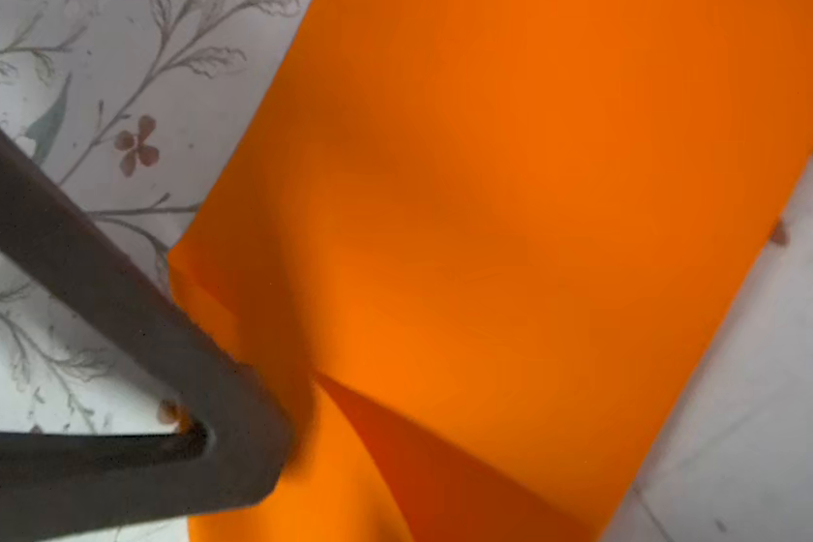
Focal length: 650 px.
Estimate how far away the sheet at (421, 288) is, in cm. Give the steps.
Physical size ≈ 9.8 cm
Opposite edges: (220, 179), (665, 421)
Size in pixels = √((665 − 220)² + (421 − 179)²) = 507 px
Depth = focal length × physical size ÷ size in pixels = 650 × 9.8 ÷ 507 = 12.6 cm
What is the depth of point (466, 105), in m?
0.125
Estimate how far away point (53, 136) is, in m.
0.170
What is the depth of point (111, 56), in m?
0.168
